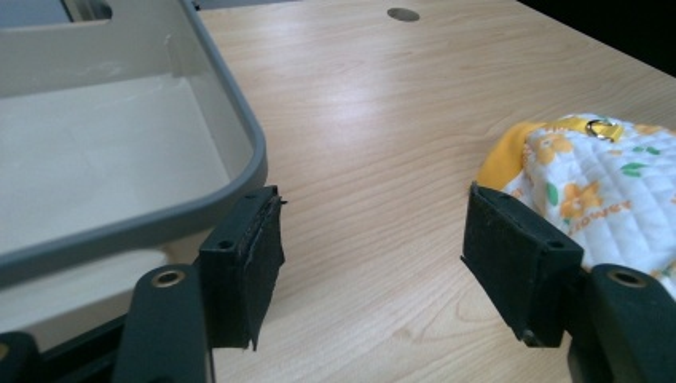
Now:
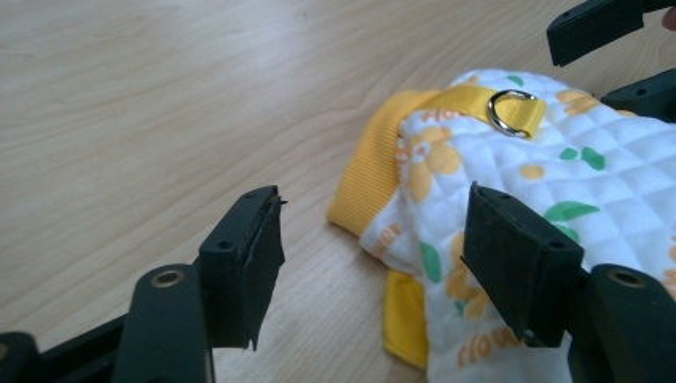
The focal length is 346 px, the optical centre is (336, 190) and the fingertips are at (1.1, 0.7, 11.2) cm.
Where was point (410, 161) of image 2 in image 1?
[537, 150]
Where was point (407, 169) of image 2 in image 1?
[533, 156]
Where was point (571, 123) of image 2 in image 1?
[640, 138]
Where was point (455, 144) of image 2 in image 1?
[568, 140]
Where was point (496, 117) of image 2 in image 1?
[592, 131]
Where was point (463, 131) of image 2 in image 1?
[572, 135]
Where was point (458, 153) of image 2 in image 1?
[570, 144]
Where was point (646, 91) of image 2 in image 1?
out of view
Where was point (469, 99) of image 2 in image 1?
[573, 123]
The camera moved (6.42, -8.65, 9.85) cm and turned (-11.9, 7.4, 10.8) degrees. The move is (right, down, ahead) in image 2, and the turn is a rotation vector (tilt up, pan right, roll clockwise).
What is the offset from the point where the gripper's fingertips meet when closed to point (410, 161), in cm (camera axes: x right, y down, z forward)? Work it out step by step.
Match in image 1: (537, 150)
Lens distortion: small
With the camera's turn undone = (537, 150) rotated by (11.9, -7.4, -10.8) degrees = (473, 46)
Shift in y = 46 - 161 = -115 px
Pixels from centre = 46 - 190 = -144 px
Depth = (focal length × move down - pixels from centre × move ahead) / shift = (346 × (-8.65) - (-144) × 9.85) / (-115) = (-2992.9 - (-1418.4)) / (-115) = -1574.5 / (-115) = 13.7 cm
Right of the camera = (x - centre x) × depth / focal length = (410 - 336) × 13.7 / 346 = 2.9 cm
Down from the camera = (y - centre y) × depth / focal length = (161 - 190) × 13.7 / 346 = -1.1 cm
From the fingertips = (right, down, depth) - fingertips = (2.9, -1.1, 13.7) - (1.1, 0.7, 11.2) = (1.8, -1.8, 2.5) cm
Is that point where the fingertips would close? no
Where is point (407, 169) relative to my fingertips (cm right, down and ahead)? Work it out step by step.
Match in image 1: (533, 156)
Lens distortion: small
With the camera's turn undone = (533, 156) rotated by (11.9, -7.4, -10.8) degrees = (470, 53)
Shift in y = 53 - 169 = -116 px
Pixels from centre = 53 - 190 = -137 px
Depth = (focal length × move down - pixels from centre × move ahead) / shift = (346 × (-8.65) - (-137) × 9.85) / (-116) = (-2992.9 - (-1349.45)) / (-116) = -1643.45 / (-116) = 14.2 cm
Right of the camera = (x - centre x) × depth / focal length = (407 - 336) × 14.2 / 346 = 2.9 cm
Down from the camera = (y - centre y) × depth / focal length = (169 - 190) × 14.2 / 346 = -0.9 cm
From the fingertips = (right, down, depth) - fingertips = (2.9, -0.9, 14.2) - (1.1, 0.7, 11.2) = (1.8, -1.6, 3.0) cm
Is that point where the fingertips would close? no
